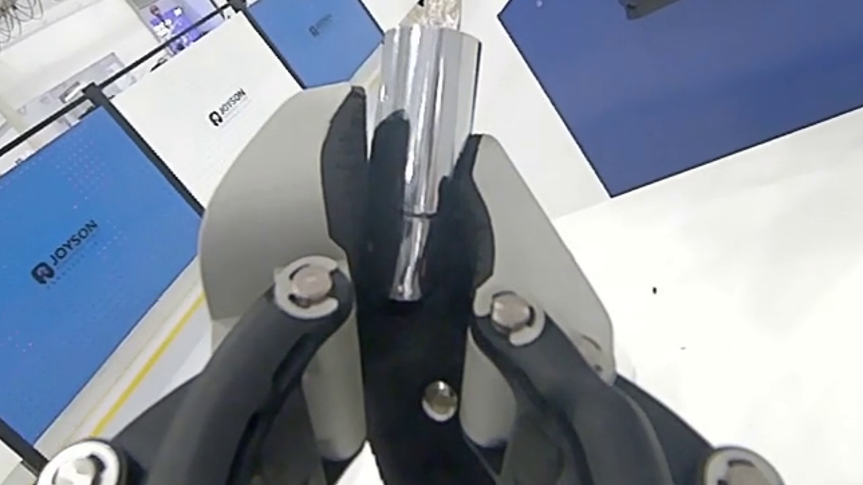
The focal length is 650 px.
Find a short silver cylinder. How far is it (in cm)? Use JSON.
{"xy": [430, 67], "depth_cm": 12.0}
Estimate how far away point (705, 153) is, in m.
0.70
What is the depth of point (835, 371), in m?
0.38
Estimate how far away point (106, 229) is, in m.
3.21
